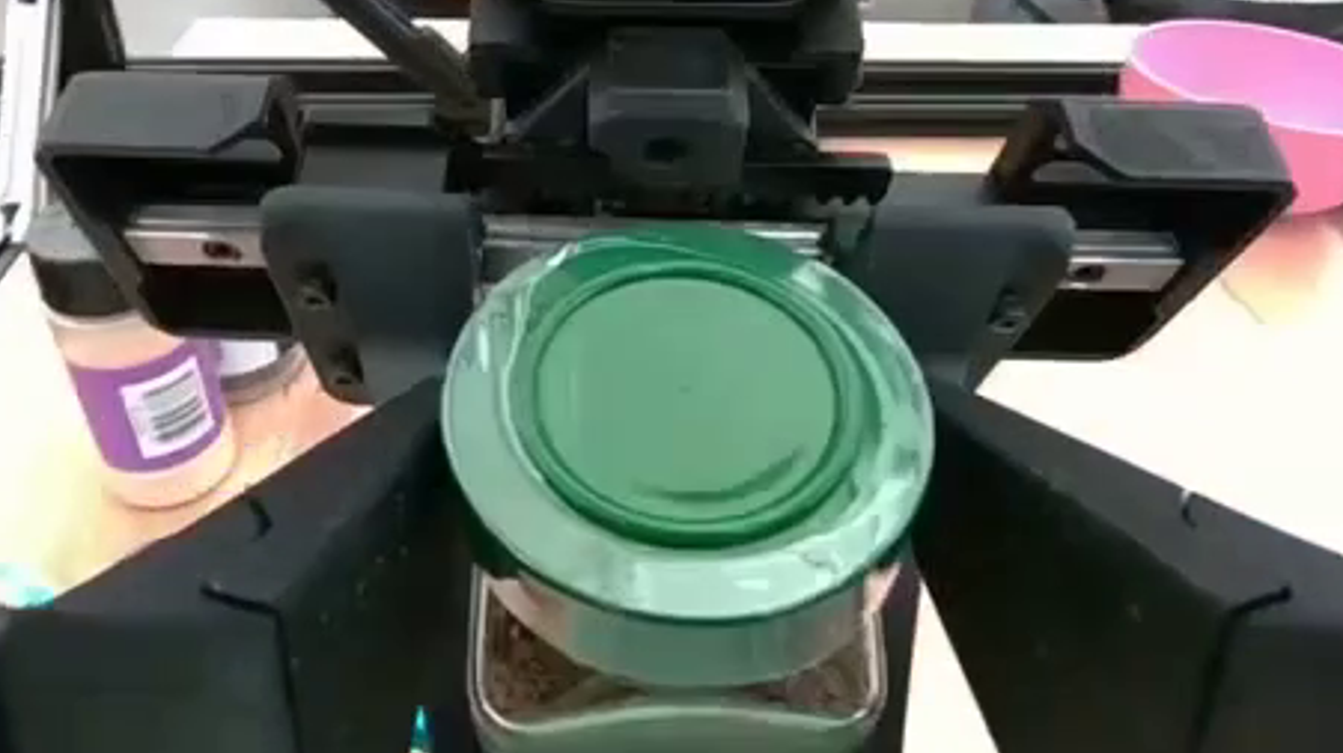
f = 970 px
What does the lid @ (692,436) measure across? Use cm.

4.4 cm.

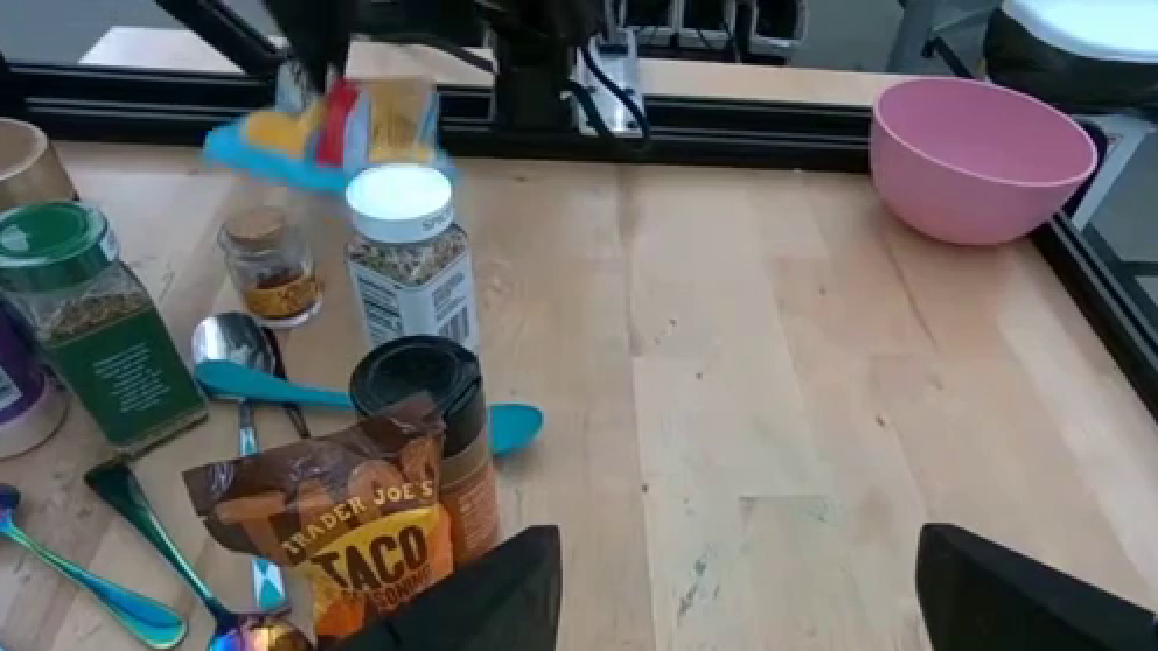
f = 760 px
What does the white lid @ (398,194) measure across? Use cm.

4.3 cm.

